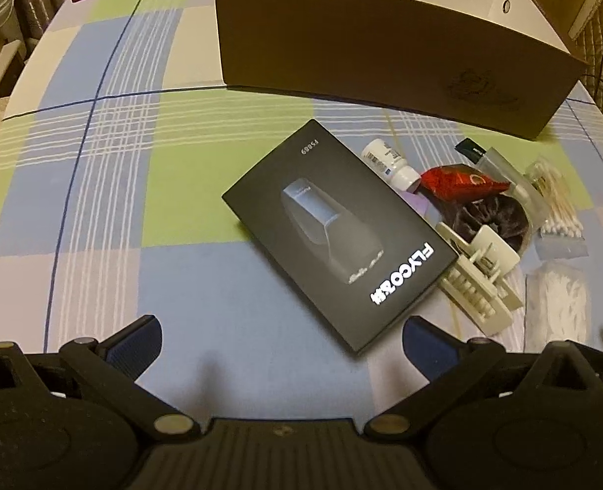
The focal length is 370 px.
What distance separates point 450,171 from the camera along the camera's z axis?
0.255m

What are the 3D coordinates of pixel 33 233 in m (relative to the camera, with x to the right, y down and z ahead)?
(-0.220, -0.007, 0.246)

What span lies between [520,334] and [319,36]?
28.7 centimetres

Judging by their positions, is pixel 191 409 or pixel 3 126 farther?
pixel 3 126

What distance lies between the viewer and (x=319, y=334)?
0.235 meters

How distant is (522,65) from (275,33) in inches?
8.72

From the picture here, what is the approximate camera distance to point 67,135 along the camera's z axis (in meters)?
0.294

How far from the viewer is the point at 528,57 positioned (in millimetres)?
248

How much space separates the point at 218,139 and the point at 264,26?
4.16 inches

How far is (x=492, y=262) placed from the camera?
0.720 feet

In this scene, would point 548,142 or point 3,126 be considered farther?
point 548,142

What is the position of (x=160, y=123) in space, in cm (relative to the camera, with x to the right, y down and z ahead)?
(-12.8, -11.0, 30.6)

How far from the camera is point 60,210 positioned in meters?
0.258

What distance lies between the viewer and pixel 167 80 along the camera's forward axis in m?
0.332

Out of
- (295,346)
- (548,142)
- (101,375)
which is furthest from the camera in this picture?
(548,142)

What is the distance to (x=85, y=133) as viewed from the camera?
0.972ft

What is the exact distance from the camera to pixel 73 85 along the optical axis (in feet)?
1.059

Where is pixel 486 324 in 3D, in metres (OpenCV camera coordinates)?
(0.132, 0.058, 0.236)

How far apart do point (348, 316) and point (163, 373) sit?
12.1 cm

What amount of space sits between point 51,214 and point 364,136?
28.1 centimetres

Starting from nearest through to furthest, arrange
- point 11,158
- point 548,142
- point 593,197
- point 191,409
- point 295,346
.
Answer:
point 191,409 < point 295,346 < point 11,158 < point 593,197 < point 548,142

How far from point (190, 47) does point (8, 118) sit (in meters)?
0.228

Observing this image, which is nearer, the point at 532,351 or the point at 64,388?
the point at 64,388
